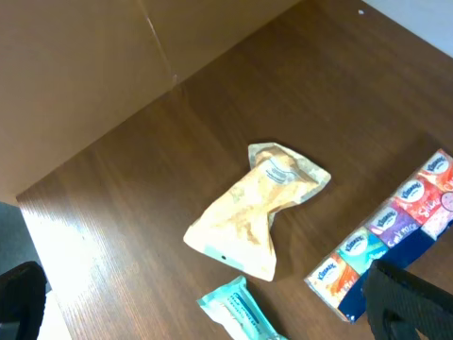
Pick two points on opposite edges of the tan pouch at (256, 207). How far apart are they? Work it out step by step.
Actual size ~ 21.5 cm
Edges: (224, 263), (290, 149)
Size in the image = sqrt((290 - 224)**2 + (263 - 149)**2) = 132 px
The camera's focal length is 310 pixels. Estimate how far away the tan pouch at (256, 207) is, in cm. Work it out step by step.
Distance = focal length * actual size / size in the image = 310 * 21.5 / 132 = 50.5 cm
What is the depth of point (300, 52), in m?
0.61
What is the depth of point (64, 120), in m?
0.53
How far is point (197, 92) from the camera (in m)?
0.61
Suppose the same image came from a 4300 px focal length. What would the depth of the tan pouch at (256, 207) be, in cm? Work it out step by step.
Distance = focal length * actual size / size in the image = 4300 * 21.5 / 132 = 700.4 cm
